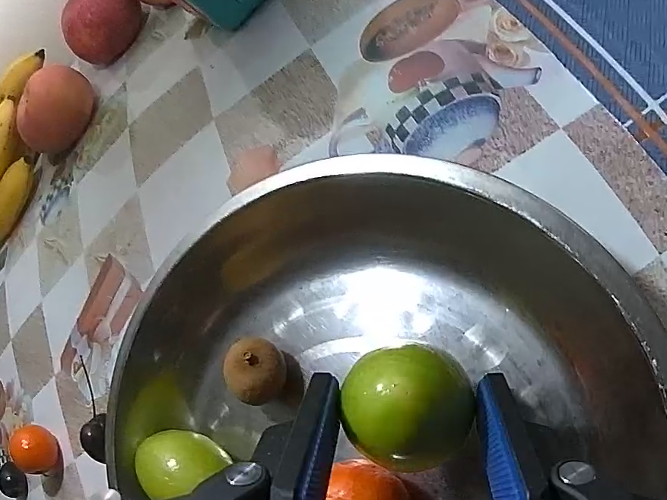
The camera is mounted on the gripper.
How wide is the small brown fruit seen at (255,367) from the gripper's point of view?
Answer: About 2.6 cm.
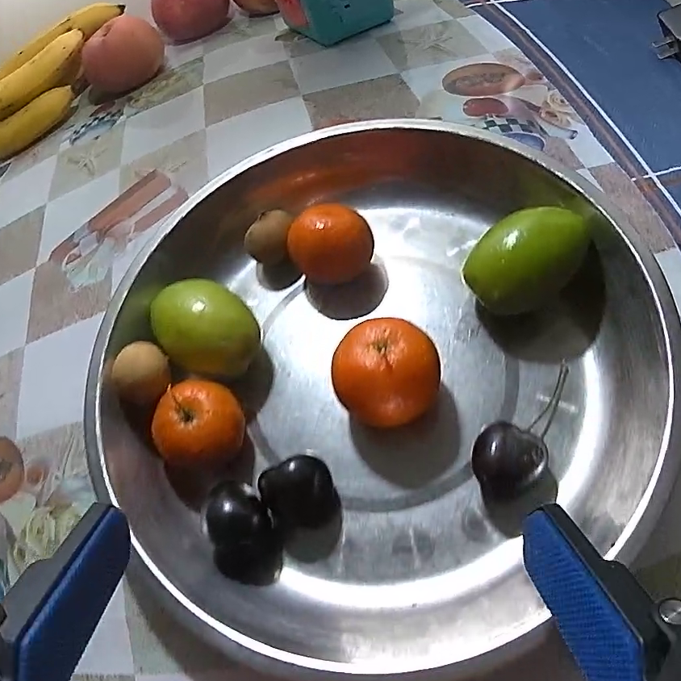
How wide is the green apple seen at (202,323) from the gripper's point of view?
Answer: About 3.6 cm.
